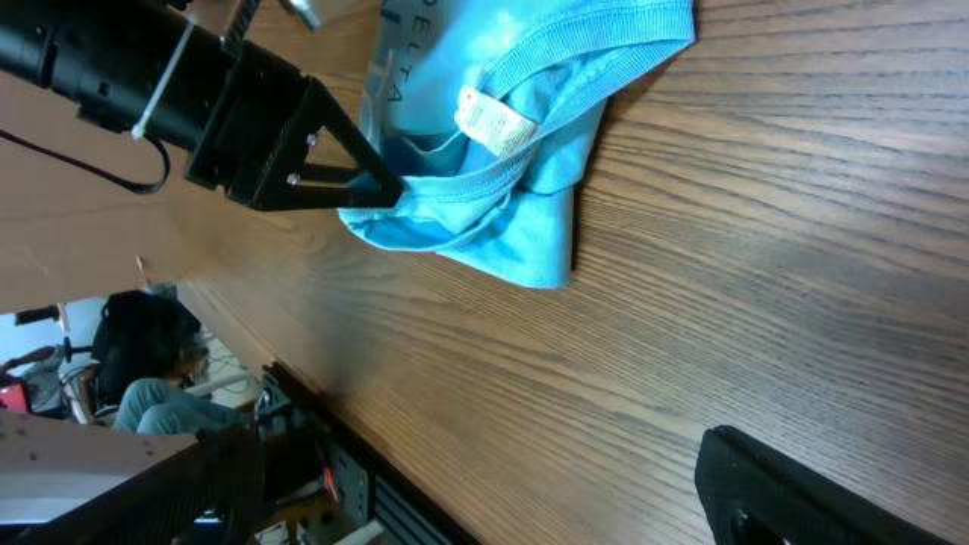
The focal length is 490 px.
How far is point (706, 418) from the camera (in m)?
0.269
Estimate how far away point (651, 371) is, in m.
0.287
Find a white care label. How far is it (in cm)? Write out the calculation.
Position in the image: (492, 123)
Edge pixels: (459, 104), (522, 143)
Span in pixels = sqrt((522 - 459)^2 + (143 - 104)^2) = 74 px
Physical span ≈ 4.2 cm
Distance = focal length * physical span / span in pixels = 490 * 4.2 / 74 = 27.8 cm
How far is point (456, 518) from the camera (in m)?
0.441
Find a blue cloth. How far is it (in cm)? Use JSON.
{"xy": [550, 53], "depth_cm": 24.7}
